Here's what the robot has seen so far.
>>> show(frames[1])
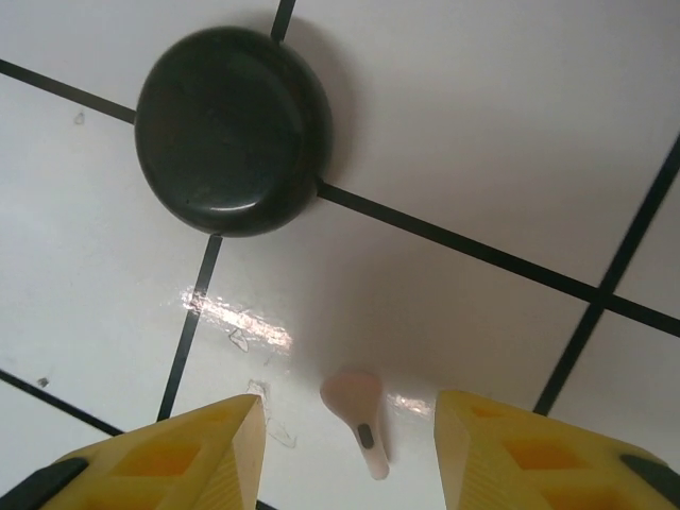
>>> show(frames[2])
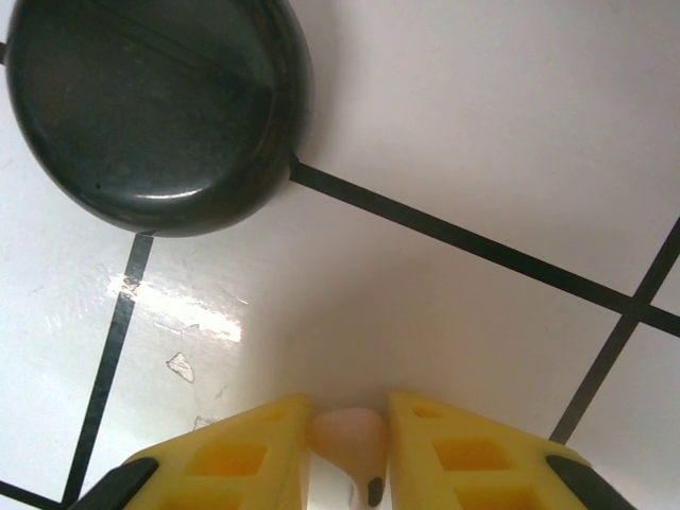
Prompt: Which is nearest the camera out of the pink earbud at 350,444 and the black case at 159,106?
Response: black case

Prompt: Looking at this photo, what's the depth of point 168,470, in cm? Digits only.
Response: 6.1

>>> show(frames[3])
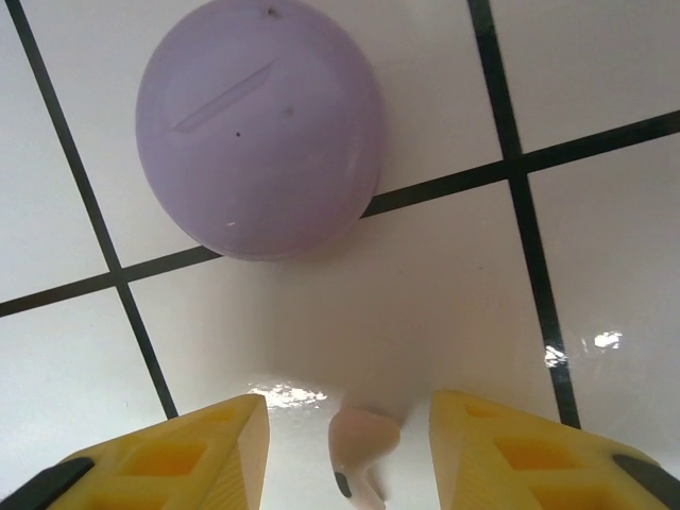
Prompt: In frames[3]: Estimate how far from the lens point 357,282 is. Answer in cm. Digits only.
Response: 9.7

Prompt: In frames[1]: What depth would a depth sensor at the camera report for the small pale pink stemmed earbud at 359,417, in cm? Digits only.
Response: 11.2

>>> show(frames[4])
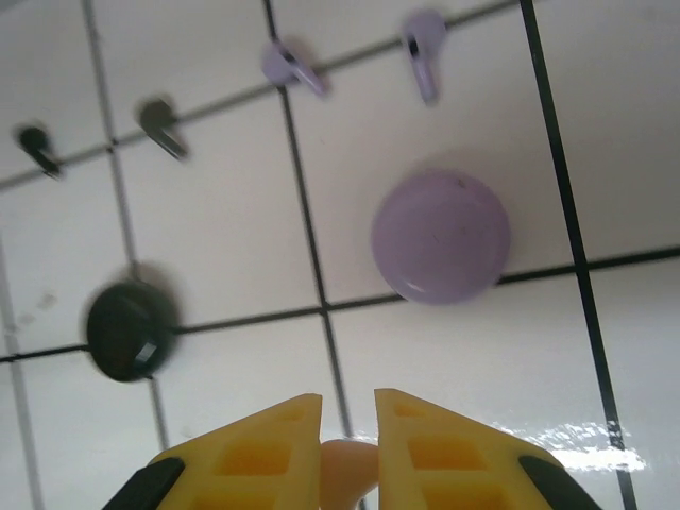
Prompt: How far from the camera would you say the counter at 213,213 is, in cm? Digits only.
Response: 19.7

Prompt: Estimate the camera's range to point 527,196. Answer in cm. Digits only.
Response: 15.3

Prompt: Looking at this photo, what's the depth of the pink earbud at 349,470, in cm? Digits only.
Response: 9.2

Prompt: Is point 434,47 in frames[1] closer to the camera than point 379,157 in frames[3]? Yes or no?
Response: no

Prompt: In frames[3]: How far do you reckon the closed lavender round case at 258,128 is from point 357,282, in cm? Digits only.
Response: 4.0

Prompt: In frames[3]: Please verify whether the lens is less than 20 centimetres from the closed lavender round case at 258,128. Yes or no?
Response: yes

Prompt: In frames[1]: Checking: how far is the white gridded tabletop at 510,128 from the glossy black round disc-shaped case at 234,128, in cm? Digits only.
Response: 6.5

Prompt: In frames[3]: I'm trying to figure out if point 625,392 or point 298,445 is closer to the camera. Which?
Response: point 625,392

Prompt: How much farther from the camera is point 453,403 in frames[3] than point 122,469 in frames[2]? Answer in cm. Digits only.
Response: 2.1

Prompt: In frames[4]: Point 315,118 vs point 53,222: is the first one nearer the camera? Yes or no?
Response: yes

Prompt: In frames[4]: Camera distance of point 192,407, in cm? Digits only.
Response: 20.4

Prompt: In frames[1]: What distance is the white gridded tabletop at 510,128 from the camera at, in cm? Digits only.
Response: 10.0

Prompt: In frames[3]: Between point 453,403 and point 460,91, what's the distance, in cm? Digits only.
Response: 6.2

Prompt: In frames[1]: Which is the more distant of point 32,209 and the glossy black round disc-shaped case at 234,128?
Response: point 32,209

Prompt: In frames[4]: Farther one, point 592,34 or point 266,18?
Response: point 266,18

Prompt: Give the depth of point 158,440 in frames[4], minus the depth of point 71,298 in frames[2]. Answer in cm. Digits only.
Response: 12.0

